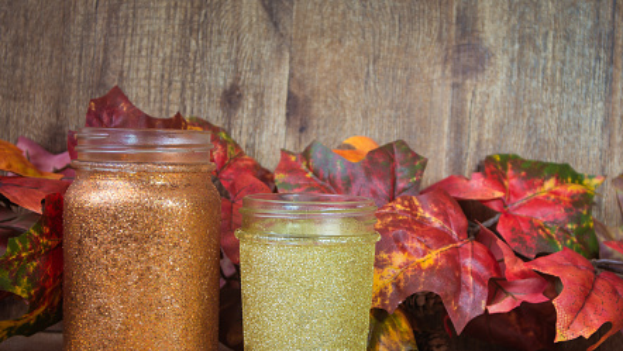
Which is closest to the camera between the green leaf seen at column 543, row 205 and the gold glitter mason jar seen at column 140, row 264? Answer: the gold glitter mason jar
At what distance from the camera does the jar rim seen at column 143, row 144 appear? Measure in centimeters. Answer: 52.0 cm
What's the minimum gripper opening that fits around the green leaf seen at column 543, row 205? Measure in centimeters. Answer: 7.9 cm
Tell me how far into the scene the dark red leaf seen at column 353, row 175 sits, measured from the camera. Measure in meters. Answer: 0.595 m
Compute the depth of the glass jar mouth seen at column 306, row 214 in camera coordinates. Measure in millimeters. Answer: 518 mm
